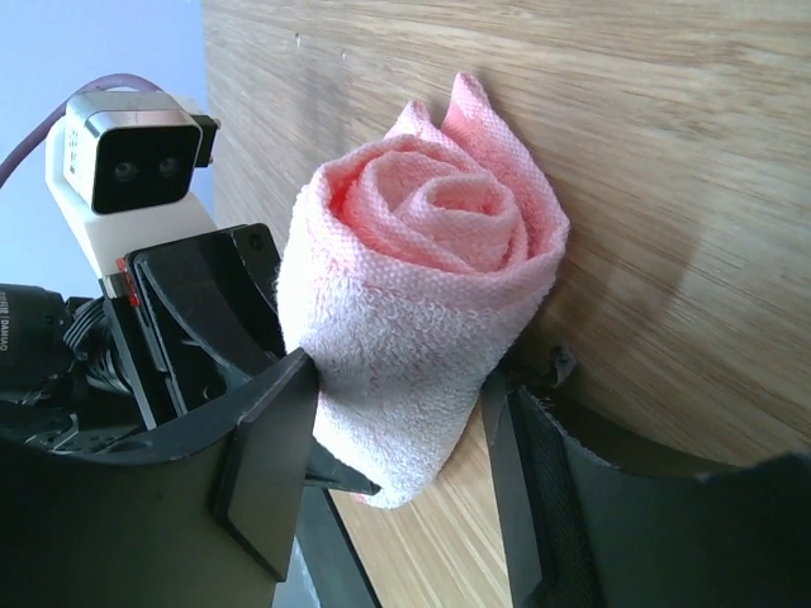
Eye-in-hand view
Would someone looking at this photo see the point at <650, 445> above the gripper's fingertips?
no
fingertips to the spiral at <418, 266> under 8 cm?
yes
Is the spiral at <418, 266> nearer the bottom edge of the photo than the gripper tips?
no
